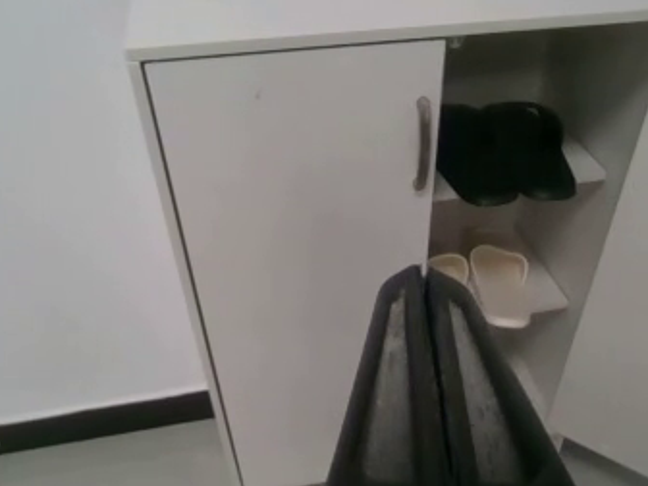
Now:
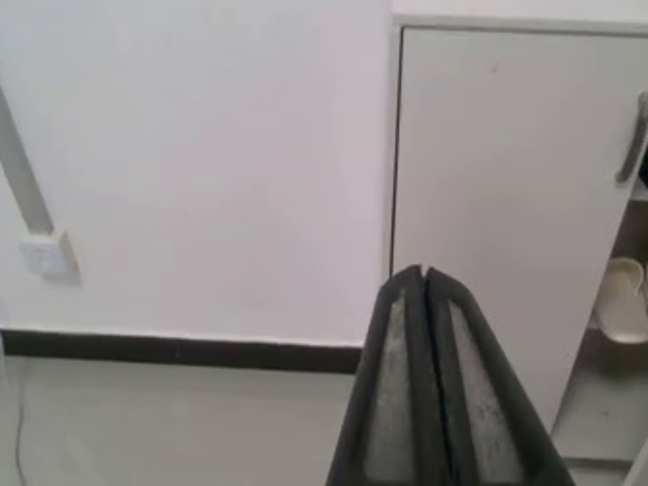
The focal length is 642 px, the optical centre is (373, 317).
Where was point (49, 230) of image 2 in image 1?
out of view
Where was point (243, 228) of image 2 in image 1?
[38, 293]
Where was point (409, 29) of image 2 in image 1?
[151, 64]
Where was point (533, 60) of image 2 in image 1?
[296, 79]
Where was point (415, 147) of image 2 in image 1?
[191, 189]
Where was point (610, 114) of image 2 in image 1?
[391, 124]
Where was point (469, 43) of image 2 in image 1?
[221, 70]
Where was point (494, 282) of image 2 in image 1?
[315, 312]
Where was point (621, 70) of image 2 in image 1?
[392, 78]
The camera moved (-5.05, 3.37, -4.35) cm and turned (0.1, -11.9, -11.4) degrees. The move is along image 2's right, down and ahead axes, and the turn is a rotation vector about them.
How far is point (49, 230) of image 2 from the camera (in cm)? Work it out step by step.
In image 1: out of view, so can't triangulate
Depth: about 93.8 cm
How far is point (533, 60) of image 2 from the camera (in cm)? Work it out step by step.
In image 1: (296, 79)
Lens distortion: small
With the camera's turn undone = (296, 79) rotated by (-0.1, 11.9, 11.4) degrees = (478, 82)
Shift in x = 478 - 533 = -55 px
Pixels from centre = 478 - 373 = 105 px
Depth = (focal length * move right - pixels from centre * move ahead) / shift = (642 * (-5.05) - 105 * (-4.35)) / (-55) = (-3242.1 - (-456.75)) / (-55) = -2785.35 / (-55) = 50.6 cm
